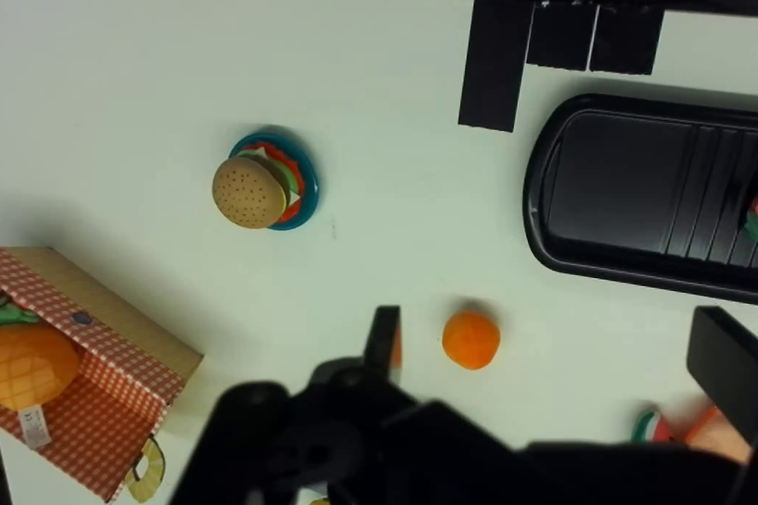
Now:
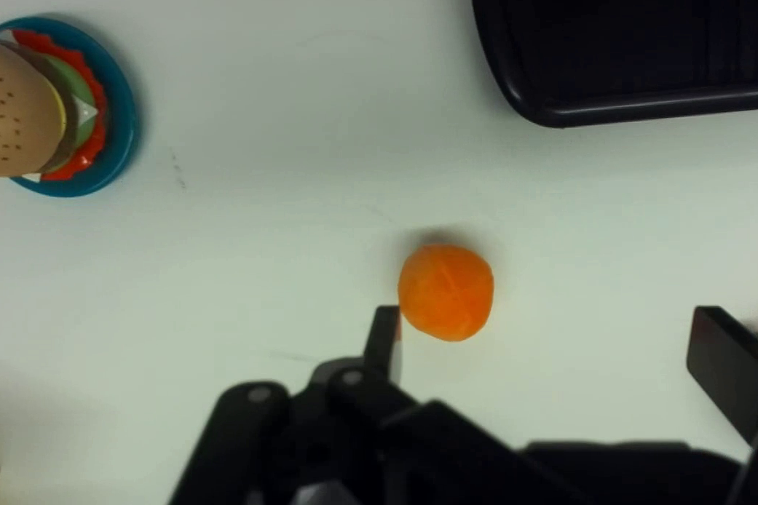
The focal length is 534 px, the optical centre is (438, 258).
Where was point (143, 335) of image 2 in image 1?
[294, 309]
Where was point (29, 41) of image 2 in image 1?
[272, 152]
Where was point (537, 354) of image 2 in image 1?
[517, 384]
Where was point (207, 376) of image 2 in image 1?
[324, 341]
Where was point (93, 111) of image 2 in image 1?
[297, 197]
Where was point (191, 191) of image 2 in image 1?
[338, 240]
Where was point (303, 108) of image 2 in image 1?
[412, 212]
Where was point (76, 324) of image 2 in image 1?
[259, 293]
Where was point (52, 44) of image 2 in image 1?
[283, 154]
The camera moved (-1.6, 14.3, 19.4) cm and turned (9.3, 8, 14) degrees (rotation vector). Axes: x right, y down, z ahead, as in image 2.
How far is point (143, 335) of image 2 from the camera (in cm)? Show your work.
In image 1: (294, 309)
Lens distortion: small
Without the rotation = (294, 309) rotated by (-9.3, -8, -14) degrees = (234, 449)
Disparity in y = 449 - 335 = 114 px
Pixels from centre = 449 - 258 = 191 px
Depth = (focal length · move down - pixels from centre · move ahead) / disparity = (534 · 14.3 - 191 · 19.4) / 114 = (7636.2 - 3705.4) / 114 = 3930.8 / 114 = 34.5 cm
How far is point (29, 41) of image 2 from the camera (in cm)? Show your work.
In image 1: (272, 152)
Lens distortion: small
Without the rotation = (272, 152) rotated by (-9.3, -8, -14) degrees = (178, 290)
Disparity in y = 290 - 41 = 249 px
Pixels from centre = 290 - 258 = 32 px
Depth = (focal length · move down - pixels from centre · move ahead) / disparity = (534 · 14.3 - 32 · 19.4) / 249 = (7636.2 - 620.8) / 249 = 7015.4 / 249 = 28.2 cm
